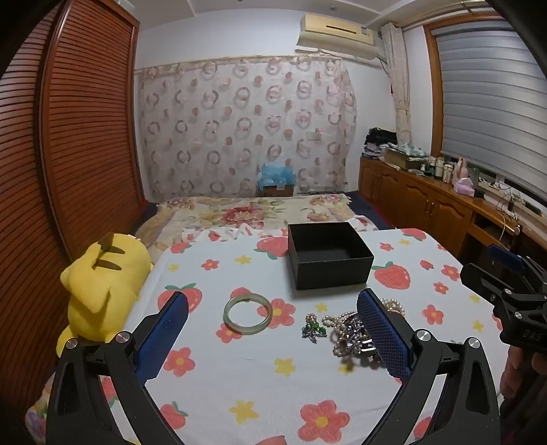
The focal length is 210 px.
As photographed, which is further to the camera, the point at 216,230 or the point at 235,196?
the point at 235,196

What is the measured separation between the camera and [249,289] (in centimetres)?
33.6

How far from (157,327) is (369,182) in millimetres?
2389

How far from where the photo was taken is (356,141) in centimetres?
209.2

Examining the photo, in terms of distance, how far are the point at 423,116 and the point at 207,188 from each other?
7.892 feet

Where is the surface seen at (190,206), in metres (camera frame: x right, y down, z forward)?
(-0.553, -0.173, 1.321)

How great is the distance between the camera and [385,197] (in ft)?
6.01

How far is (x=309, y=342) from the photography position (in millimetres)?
243

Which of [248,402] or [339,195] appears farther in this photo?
[339,195]

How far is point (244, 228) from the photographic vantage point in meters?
1.01

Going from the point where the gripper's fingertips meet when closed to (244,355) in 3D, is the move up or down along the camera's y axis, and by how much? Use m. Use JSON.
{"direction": "down", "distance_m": 0.117}

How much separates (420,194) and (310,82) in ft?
4.97

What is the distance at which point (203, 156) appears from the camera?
77.77 inches

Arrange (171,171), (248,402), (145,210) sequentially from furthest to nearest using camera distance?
(171,171), (145,210), (248,402)

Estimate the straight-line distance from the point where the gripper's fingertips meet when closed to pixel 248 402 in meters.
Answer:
0.16

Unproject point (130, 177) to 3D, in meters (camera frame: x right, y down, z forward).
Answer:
(-0.848, -0.327, 1.010)

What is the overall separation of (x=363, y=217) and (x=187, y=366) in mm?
1120

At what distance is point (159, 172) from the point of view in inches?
77.54

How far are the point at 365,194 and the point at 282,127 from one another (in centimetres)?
119.2

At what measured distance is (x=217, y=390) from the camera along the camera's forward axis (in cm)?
18.3

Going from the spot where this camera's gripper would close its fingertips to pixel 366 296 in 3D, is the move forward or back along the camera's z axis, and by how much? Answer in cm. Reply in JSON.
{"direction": "back", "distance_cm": 3.5}

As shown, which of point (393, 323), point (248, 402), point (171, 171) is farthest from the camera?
point (171, 171)

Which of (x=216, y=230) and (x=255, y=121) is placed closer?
(x=216, y=230)

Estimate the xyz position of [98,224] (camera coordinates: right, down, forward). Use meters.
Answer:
(-0.792, -0.037, 0.710)

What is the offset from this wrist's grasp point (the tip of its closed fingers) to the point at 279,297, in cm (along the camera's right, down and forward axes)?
(1.1, 6.6, 18.8)

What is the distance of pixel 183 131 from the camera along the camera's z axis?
1813 millimetres

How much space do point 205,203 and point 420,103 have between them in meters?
2.25
